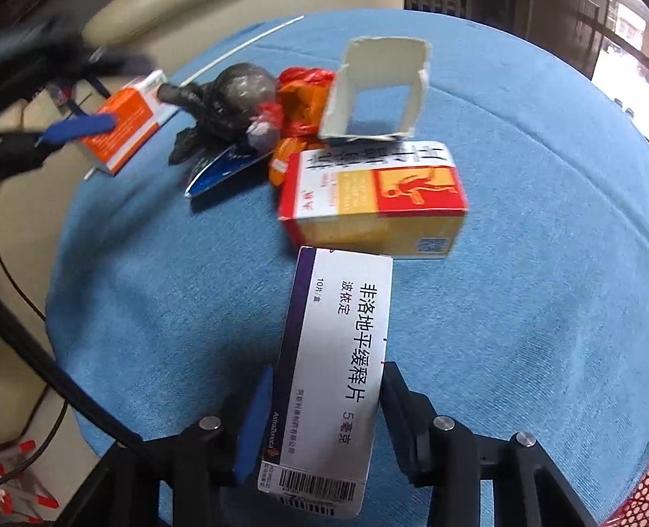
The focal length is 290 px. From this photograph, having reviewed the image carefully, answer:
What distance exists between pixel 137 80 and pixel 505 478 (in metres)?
0.45

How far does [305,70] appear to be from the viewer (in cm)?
19.6

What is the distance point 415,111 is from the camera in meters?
0.11

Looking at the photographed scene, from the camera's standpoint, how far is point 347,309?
12.0 cm

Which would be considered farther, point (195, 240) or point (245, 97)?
point (195, 240)

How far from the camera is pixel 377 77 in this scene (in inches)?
4.61

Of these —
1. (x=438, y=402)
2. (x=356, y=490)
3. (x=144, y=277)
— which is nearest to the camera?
(x=356, y=490)

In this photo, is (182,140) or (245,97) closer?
(245,97)

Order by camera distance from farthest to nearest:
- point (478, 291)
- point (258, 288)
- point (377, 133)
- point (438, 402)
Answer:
point (377, 133)
point (258, 288)
point (478, 291)
point (438, 402)

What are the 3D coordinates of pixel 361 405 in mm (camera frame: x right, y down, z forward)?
(15, 54, 101)

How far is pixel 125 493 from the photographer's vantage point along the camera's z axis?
3.9 centimetres

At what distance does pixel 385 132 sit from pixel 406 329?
0.15 m

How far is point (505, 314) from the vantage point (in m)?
0.13

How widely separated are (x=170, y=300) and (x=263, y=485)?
0.411 feet

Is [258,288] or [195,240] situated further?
[195,240]

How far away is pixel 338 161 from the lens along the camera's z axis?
0.427ft

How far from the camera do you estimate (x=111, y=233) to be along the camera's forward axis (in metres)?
0.21

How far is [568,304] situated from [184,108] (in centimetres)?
27.6

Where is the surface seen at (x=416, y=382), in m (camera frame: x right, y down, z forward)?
(0.043, 0.054, 0.120)

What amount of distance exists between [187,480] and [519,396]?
0.14 metres

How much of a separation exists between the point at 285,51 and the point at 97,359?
17.71 inches

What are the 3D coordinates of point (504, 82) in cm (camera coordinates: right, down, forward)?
(21.0, -22.2, 24.0)

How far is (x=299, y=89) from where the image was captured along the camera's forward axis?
133 mm
